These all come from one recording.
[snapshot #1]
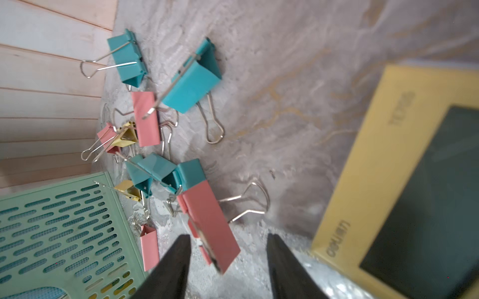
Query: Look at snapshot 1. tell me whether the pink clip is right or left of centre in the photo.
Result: left
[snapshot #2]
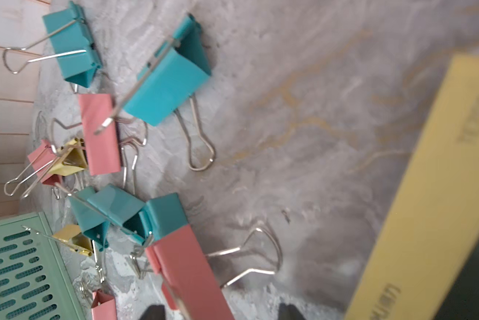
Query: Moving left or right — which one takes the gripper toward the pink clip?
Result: left
